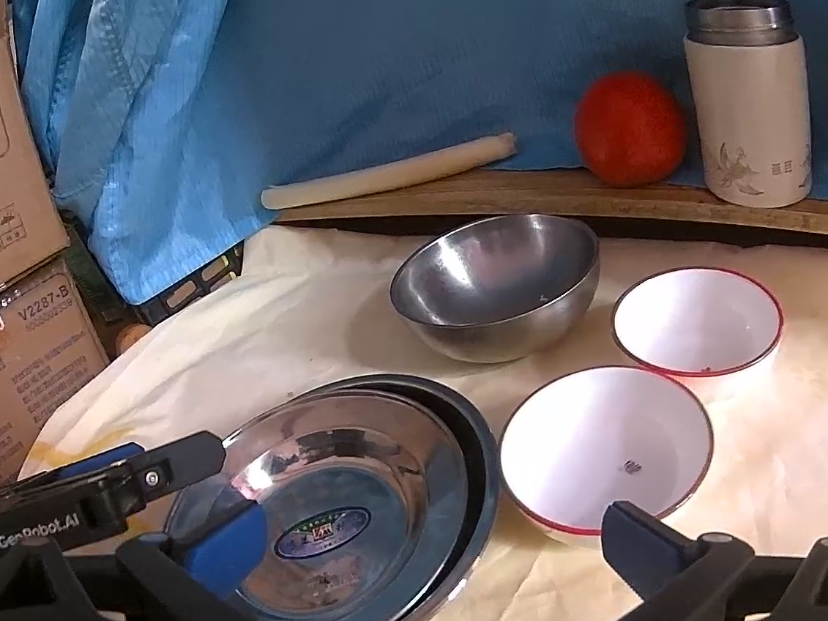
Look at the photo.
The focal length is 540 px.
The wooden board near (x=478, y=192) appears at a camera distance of 368 mm.
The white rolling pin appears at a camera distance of 391 mm.
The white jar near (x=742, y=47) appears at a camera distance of 192 mm.
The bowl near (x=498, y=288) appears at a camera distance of 346 mm.
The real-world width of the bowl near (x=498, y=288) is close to 121 mm.
